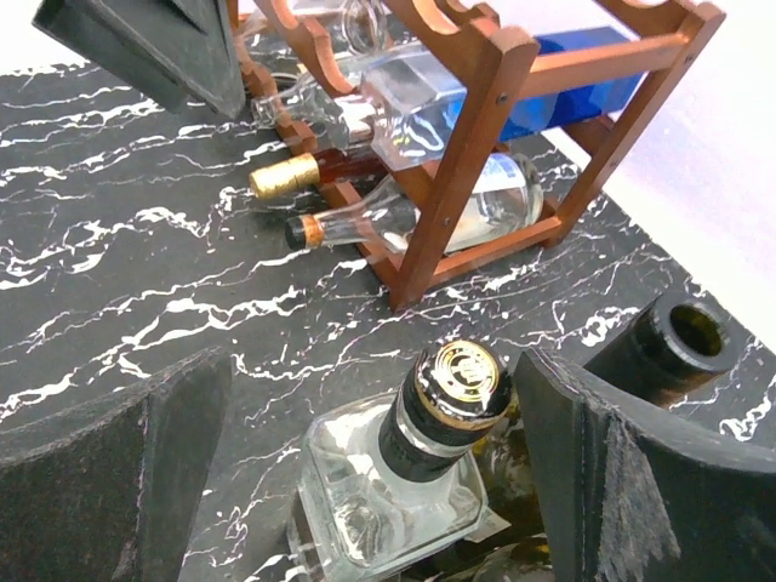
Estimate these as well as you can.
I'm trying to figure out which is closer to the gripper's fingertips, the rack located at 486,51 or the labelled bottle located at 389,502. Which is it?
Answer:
labelled bottle
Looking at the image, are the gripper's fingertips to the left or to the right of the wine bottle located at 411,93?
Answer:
left
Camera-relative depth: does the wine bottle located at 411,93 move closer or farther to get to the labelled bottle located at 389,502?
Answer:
closer
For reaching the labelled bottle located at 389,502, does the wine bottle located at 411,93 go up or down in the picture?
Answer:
down
